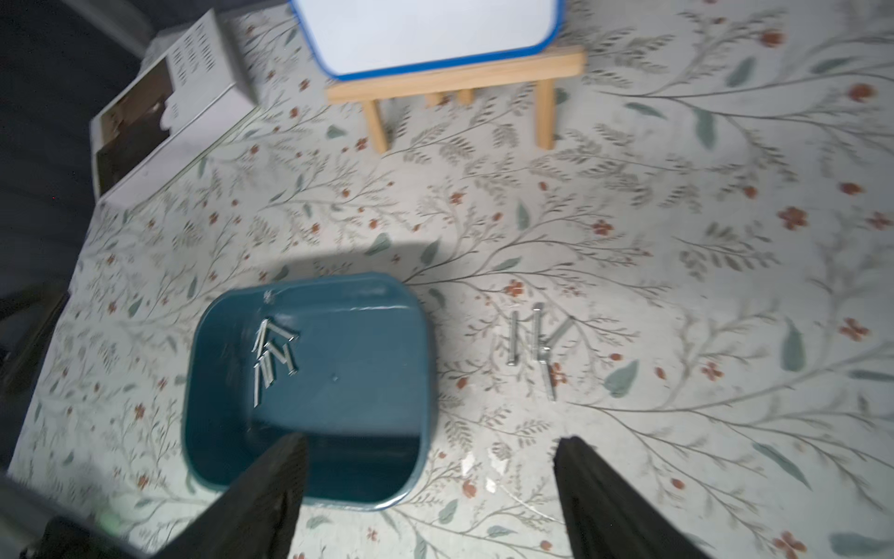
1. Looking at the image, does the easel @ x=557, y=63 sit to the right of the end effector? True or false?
True.
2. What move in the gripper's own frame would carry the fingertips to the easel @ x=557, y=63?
Right by 86 mm, up by 114 mm, forward by 204 mm.
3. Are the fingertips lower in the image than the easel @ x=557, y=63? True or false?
True.
